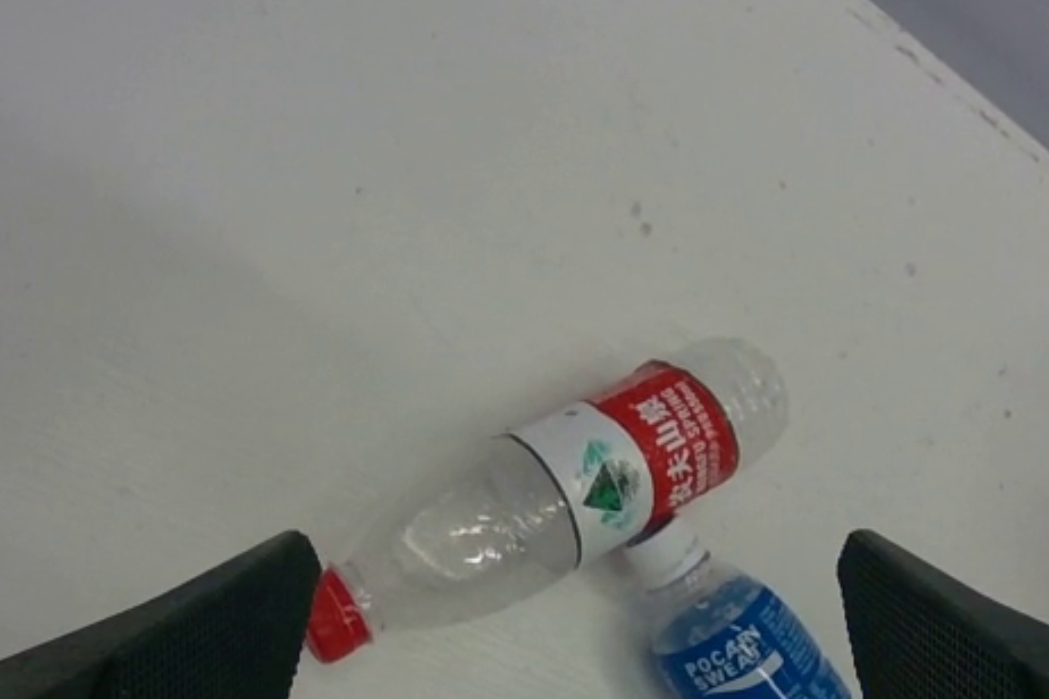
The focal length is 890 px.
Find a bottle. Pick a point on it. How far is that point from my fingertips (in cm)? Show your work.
Where the fingertips would meet: at (564, 596), depth ≈ 14.8 cm
Bottle: at (561, 489), depth ≈ 33.6 cm
Ahead = object depth - fingertip depth = 33.6 - 14.8 = 18.8 cm
Right of the fingertips ≈ -1.2 cm
Down from the fingertips ≈ -0.9 cm
Total distance = √(ahead² + right² + down²) = √(18.8² + (-1.2)² + (-0.9)²) = 18.9 cm
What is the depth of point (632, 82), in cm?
46.4
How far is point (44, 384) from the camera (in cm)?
32.0
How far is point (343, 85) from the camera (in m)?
0.39
